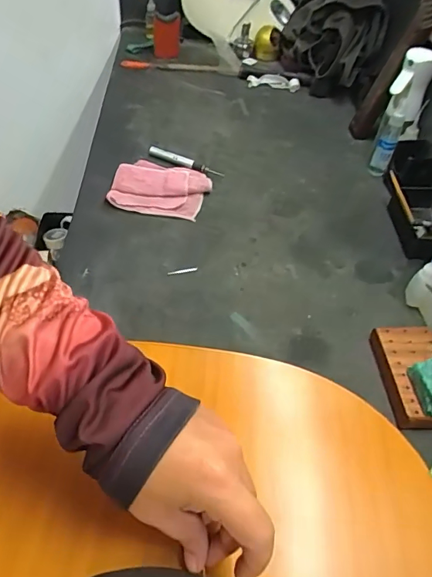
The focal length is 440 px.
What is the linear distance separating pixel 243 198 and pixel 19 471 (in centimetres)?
56.6

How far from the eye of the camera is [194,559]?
28.2 centimetres

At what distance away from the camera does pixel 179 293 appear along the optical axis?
60.8cm

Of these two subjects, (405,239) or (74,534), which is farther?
(405,239)

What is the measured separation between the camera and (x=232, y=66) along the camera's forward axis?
1104 mm

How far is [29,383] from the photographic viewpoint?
9.89 inches

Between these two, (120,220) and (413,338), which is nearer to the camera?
(413,338)

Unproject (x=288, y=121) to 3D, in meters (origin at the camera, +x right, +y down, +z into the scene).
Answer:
(0.152, -0.353, 0.952)

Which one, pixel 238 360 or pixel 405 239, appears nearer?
pixel 238 360

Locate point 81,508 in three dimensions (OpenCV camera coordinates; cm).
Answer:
(-9.9, 16.1, 31.7)

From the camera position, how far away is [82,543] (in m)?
0.30

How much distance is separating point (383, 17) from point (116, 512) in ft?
3.29

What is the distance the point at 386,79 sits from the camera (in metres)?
0.82

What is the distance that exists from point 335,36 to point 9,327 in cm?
98.6

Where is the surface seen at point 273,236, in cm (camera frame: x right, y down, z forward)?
(8.9, -8.1, 70.0)

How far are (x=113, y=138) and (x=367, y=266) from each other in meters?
0.56

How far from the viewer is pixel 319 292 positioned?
2.059 feet

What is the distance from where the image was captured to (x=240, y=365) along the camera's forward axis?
0.40 meters

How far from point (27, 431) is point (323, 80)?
96.2cm

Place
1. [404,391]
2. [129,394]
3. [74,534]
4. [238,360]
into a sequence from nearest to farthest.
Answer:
1. [129,394]
2. [74,534]
3. [238,360]
4. [404,391]

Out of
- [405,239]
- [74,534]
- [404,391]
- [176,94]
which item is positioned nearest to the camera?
[74,534]

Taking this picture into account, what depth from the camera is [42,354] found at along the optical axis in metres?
0.25

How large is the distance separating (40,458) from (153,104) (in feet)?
2.68
